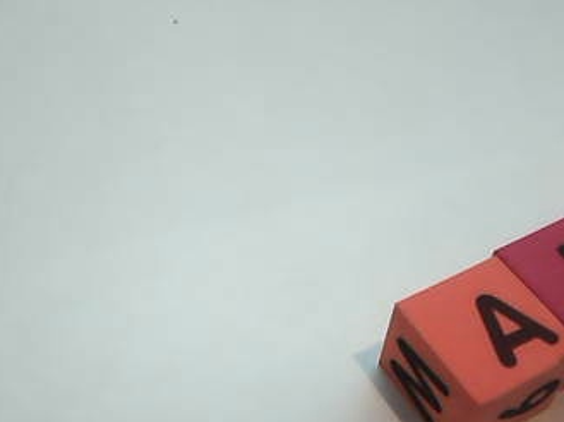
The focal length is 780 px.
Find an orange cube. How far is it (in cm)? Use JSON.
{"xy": [480, 354], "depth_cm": 29.8}
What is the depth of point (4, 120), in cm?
48.1
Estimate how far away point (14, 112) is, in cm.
48.7
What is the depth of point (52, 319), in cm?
38.4
